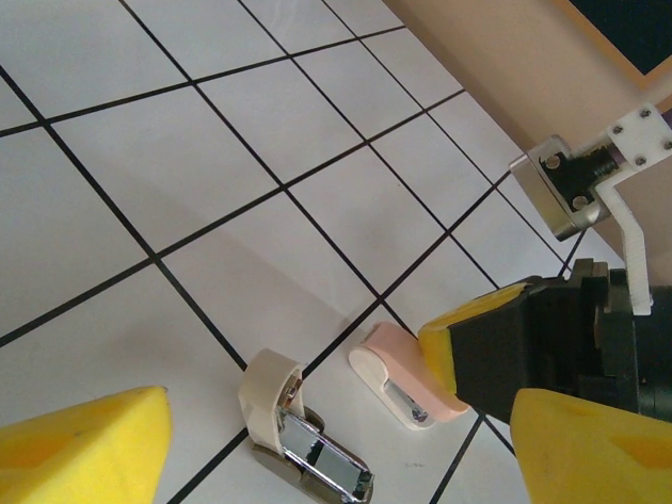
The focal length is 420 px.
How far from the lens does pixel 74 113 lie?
244 mm

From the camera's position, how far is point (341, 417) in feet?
0.758

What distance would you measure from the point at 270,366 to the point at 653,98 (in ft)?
1.596

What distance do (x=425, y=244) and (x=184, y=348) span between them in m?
0.193

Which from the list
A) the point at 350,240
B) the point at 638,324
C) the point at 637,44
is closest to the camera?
the point at 638,324

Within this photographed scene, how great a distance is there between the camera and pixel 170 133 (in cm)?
26.8

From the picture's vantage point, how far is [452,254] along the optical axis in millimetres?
335

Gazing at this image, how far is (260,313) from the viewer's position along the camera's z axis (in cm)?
23.8

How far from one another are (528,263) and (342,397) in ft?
0.748

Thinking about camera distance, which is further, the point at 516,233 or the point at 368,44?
the point at 368,44

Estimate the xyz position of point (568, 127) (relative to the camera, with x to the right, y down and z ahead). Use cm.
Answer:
(26.9, -14.4, 48.6)

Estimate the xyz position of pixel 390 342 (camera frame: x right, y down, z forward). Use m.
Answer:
(0.030, 0.050, 0.231)

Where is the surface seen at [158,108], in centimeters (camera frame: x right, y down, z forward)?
(-11.5, -9.3, 27.3)

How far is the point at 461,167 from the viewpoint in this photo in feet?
1.302

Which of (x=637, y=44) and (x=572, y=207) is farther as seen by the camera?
(x=637, y=44)

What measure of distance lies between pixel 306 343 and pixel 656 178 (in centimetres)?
44.5

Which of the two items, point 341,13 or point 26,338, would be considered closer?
point 26,338

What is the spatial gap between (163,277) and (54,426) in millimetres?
157

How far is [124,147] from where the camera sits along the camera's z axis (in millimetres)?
248

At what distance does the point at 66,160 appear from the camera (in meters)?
0.229

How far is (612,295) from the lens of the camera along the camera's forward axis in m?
0.157

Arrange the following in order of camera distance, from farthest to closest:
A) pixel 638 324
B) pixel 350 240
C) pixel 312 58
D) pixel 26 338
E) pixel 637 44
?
1. pixel 637 44
2. pixel 312 58
3. pixel 350 240
4. pixel 26 338
5. pixel 638 324

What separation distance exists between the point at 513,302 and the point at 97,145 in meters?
0.237
